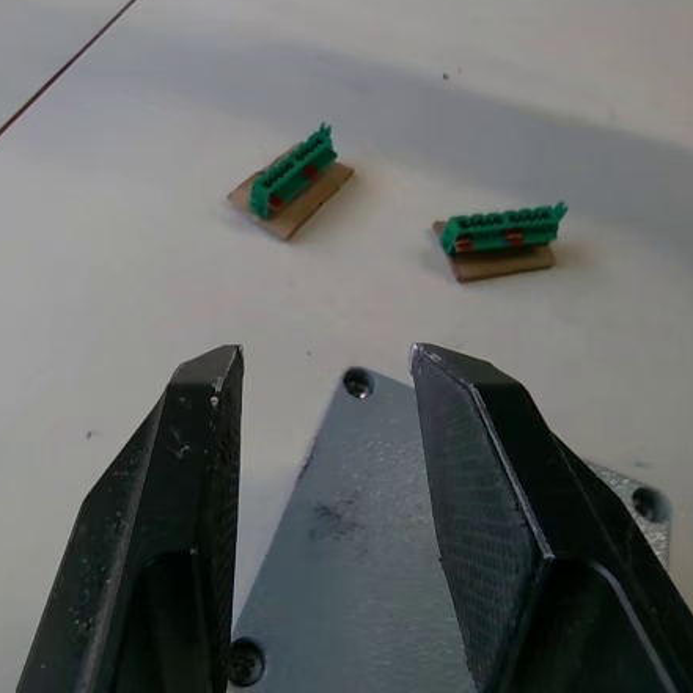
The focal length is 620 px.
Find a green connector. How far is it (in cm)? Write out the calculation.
Pixel: (296, 170)
Edges: (281, 157), (306, 187)
Size in the image = sqrt((306 - 281)^2 + (187 - 157)^2) = 39 px
Actual size: about 1.5 cm
Depth = focal length * actual size / size in the image = 620 * 1.5 / 39 = 23.8 cm
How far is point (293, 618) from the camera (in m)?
0.11
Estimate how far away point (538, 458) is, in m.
0.07
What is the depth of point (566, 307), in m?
0.23
